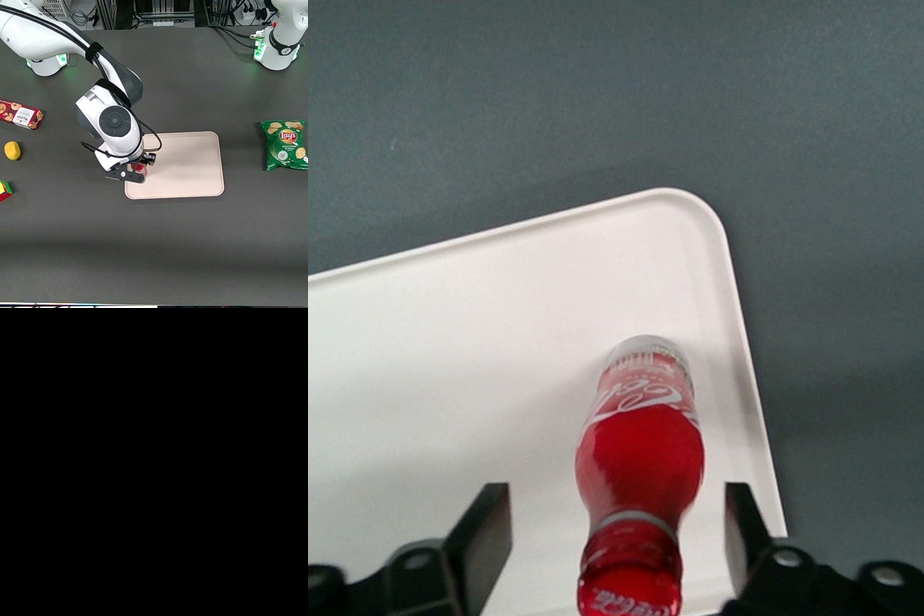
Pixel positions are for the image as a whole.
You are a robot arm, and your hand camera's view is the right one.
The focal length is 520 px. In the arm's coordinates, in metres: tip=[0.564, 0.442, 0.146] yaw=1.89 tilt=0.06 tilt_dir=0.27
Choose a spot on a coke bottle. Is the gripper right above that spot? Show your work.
Coke bottle: at (639, 467)
Going straight down, the gripper lands at: (610, 504)
Error right in the image ≈ 0.008 m
Error up in the image ≈ 0.005 m
Image right, in the arm's axes = (cos(yaw), sin(yaw)) = (cos(1.89), sin(1.89)) = (-0.314, 0.949)
Image up, in the arm's axes = (-sin(yaw), cos(yaw)) = (-0.949, -0.314)
Move = error right × image right + error up × image up = 0.008 × (-0.314, 0.949) + 0.005 × (-0.949, -0.314) = (-0.007, 0.006) m
New position = tip + move = (0.564, 0.442) + (-0.007, 0.006) = (0.557, 0.448) m
Distance to move = √((-0.007)² + 0.006²) = 0.009 m
Lined up (within 0.02 m)? 0.009 < 0.02, so yes
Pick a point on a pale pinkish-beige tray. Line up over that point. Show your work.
Pale pinkish-beige tray: at (407, 366)
Going straight down, the gripper lands at: (610, 504)
Error right in the image ≈ -0.132 m
Error up in the image ≈ 0.003 m
Image right, in the arm's axes = (cos(yaw), sin(yaw)) = (cos(1.89), sin(1.89)) = (-0.314, 0.949)
Image up, in the arm's axes = (-sin(yaw), cos(yaw)) = (-0.949, -0.314)
Move = error right × image right + error up × image up = -0.132 × (-0.314, 0.949) + 0.003 × (-0.949, -0.314) = (0.039, -0.126) m
New position = tip + move = (0.564, 0.442) + (0.039, -0.126) = (0.603, 0.316) m
Distance to move = √(0.039² + (-0.126)²) = 0.132 m
Lined up already (within 0.02 m)? 0.132 ≥ 0.02, so no
